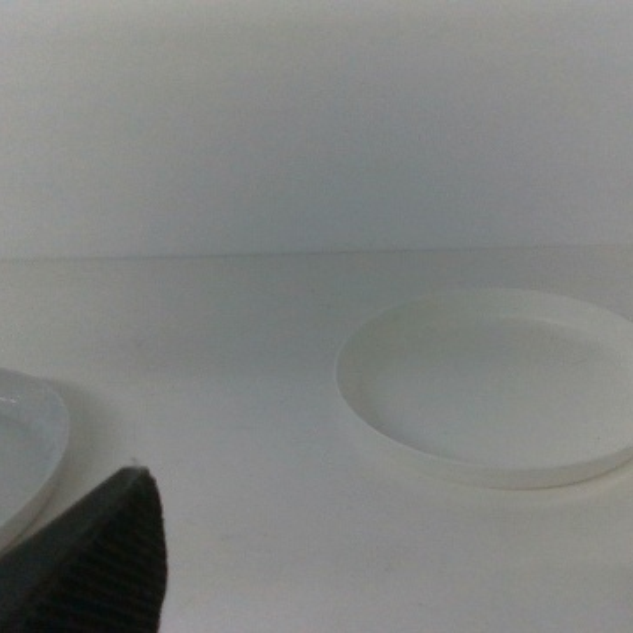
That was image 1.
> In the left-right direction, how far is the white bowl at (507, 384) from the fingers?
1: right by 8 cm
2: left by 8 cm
1
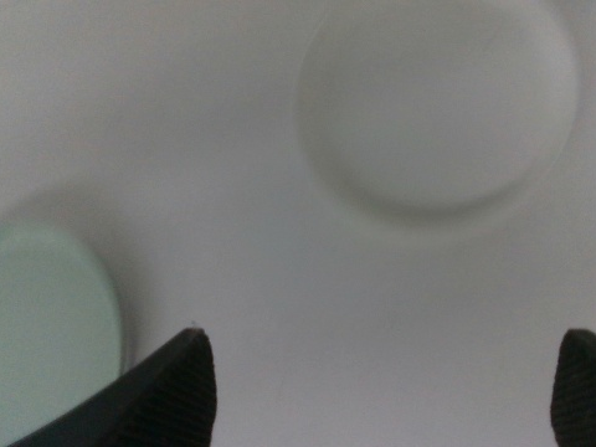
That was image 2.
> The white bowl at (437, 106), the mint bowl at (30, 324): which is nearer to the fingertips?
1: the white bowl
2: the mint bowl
1
